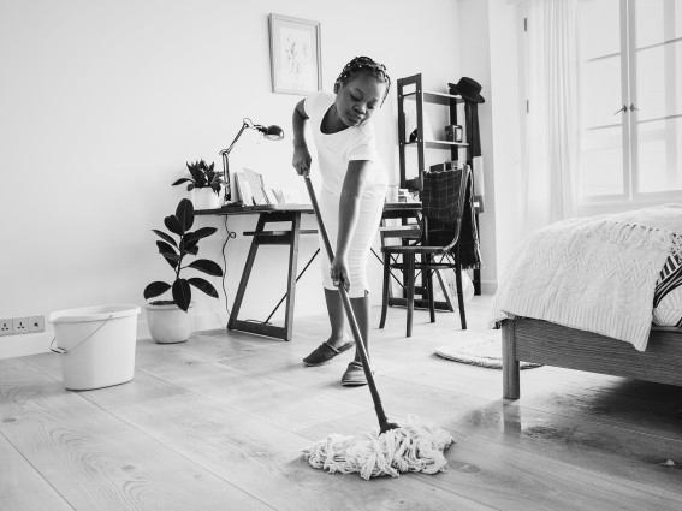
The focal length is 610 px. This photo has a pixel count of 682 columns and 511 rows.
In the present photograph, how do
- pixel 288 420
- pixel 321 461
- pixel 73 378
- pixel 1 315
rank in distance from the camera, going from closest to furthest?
1. pixel 321 461
2. pixel 288 420
3. pixel 73 378
4. pixel 1 315

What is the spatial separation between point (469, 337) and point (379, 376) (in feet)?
2.90

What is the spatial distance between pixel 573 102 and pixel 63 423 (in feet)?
12.9

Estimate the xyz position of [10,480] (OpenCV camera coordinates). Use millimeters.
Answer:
(-768, 522, 1422)

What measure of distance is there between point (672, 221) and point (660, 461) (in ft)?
1.97

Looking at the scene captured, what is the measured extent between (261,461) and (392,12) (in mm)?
3876

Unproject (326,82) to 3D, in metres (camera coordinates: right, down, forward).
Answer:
(-0.10, -1.16, 4.13)

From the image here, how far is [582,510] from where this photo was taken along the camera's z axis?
1157mm

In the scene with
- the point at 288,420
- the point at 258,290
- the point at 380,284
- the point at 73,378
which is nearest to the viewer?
the point at 288,420

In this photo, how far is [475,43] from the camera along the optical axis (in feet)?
16.0

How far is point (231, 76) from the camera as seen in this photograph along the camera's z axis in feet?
12.1

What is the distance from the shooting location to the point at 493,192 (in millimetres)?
4783

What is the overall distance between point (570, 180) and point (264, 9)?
7.95 feet

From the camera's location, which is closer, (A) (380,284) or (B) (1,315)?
(B) (1,315)

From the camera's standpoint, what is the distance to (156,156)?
3.41 metres

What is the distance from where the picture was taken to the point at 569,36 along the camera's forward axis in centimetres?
441

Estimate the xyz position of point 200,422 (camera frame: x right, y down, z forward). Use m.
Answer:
(-0.42, 0.49, 1.81)

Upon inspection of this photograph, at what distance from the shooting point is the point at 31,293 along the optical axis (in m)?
3.04

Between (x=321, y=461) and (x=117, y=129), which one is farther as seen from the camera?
(x=117, y=129)

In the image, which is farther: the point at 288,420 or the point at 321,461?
the point at 288,420

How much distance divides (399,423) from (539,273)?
2.05 feet

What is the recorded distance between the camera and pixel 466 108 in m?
4.84

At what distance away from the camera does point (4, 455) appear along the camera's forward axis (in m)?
1.59
